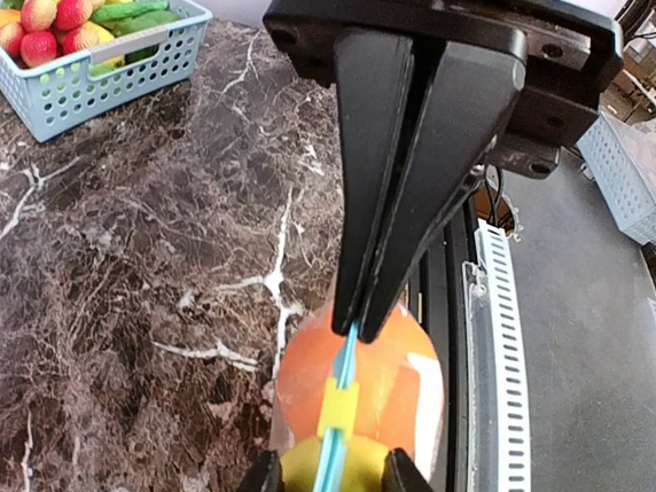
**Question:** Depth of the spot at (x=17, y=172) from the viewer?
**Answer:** 26.3 centimeters

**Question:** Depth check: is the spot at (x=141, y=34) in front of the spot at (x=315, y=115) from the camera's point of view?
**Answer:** yes

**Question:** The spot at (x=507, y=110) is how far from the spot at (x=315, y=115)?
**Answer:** 37.3 centimeters

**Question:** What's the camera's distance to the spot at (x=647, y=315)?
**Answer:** 45.2 centimeters

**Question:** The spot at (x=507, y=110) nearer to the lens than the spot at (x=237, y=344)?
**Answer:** yes

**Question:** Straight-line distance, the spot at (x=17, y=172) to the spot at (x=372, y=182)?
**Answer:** 33.0 centimeters

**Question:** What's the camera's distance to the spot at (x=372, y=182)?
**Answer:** 9.2 centimeters

